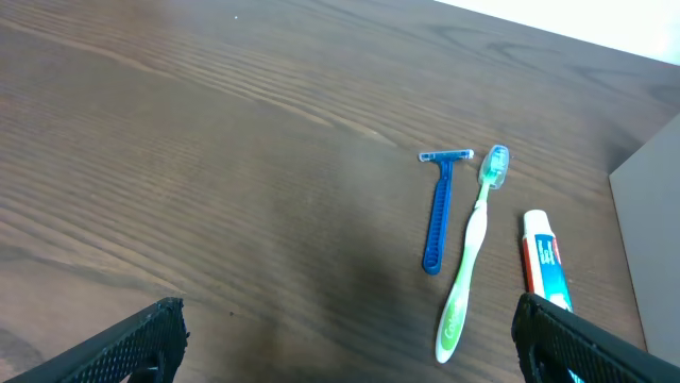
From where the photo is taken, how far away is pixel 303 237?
240mm

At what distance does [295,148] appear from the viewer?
291 mm

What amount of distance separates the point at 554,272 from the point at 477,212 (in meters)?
0.066

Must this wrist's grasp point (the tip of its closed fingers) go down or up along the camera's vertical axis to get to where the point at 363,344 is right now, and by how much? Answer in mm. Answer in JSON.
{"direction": "down", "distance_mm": 55}

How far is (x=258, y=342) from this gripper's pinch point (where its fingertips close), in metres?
0.120

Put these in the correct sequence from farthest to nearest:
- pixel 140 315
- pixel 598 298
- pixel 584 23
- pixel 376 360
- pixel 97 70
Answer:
1. pixel 584 23
2. pixel 97 70
3. pixel 598 298
4. pixel 376 360
5. pixel 140 315

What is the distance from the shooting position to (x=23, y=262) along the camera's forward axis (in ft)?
0.670

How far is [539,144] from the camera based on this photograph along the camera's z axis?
33.9 cm

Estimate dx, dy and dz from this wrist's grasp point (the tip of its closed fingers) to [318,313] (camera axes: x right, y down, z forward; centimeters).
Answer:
(-1.3, 3.9, 11.3)

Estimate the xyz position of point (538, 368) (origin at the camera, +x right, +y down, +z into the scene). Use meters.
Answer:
(0.046, 0.041, 0.080)

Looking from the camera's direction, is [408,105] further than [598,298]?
Yes

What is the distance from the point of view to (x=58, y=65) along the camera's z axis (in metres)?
0.319

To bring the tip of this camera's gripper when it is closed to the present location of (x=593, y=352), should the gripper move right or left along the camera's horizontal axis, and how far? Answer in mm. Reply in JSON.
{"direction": "right", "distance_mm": 48}

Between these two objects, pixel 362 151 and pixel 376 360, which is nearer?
pixel 376 360

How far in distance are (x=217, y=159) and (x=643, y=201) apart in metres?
0.337

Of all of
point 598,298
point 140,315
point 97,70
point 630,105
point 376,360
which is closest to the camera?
point 140,315

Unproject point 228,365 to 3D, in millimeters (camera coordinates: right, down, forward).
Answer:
(-61, 93, 185)

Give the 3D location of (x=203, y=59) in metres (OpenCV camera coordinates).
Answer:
(-0.142, -0.137, 0.352)

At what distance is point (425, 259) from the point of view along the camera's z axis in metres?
0.237

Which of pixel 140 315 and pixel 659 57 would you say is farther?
pixel 659 57

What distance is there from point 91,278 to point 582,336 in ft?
0.789

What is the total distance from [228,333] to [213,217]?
81 mm

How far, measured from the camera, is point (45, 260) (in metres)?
0.207

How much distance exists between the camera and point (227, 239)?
23.1 cm

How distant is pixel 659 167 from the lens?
0.263m

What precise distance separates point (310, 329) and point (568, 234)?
0.216 metres

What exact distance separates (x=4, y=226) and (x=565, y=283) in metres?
0.363
